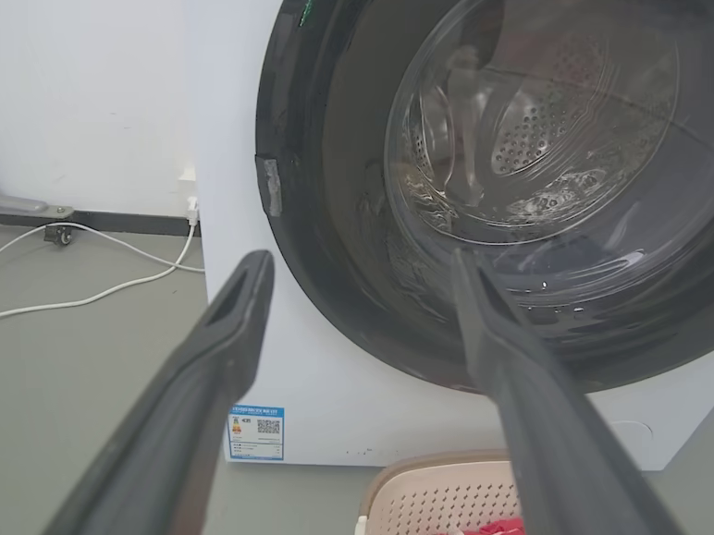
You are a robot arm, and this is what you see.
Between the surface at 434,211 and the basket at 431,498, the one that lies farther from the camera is the basket at 431,498.
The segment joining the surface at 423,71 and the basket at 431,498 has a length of 18.2 in.
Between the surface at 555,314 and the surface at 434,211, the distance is 6.2 in.
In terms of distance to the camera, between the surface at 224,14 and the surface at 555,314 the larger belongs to the surface at 555,314.
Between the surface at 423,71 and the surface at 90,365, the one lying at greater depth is the surface at 90,365.
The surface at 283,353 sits 19.7 in from the camera.
